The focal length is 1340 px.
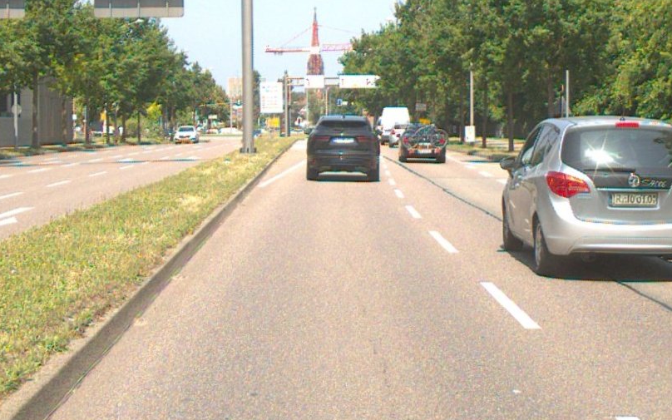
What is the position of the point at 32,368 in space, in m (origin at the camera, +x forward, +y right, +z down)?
(7.14, -1.60, 0.79)

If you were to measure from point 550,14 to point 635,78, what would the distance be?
588 inches

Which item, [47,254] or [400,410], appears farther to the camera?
[47,254]

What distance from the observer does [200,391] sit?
774 cm

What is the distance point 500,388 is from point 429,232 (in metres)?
10.8

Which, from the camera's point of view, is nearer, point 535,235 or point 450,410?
point 450,410

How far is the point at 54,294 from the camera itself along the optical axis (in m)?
9.81

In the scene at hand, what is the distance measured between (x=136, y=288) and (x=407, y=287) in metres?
2.85

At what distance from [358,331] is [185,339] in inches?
49.7

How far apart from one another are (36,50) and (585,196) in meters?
61.6

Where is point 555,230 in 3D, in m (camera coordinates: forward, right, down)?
(13.02, 2.13, 0.19)

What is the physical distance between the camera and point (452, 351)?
9.09 m

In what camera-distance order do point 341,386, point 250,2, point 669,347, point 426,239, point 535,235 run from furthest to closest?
point 250,2 → point 426,239 → point 535,235 → point 669,347 → point 341,386

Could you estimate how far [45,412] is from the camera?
22.2 feet

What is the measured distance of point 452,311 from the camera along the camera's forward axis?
1095cm

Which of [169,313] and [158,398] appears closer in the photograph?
[158,398]

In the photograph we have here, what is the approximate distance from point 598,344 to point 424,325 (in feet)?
4.46

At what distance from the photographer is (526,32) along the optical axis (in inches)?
2023

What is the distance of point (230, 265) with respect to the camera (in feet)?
46.4

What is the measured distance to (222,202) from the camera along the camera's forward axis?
2166 cm

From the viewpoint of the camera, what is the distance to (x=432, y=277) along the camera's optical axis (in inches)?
523

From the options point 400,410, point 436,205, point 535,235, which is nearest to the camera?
point 400,410

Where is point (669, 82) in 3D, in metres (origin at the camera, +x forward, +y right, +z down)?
(61.92, 15.47, -5.61)
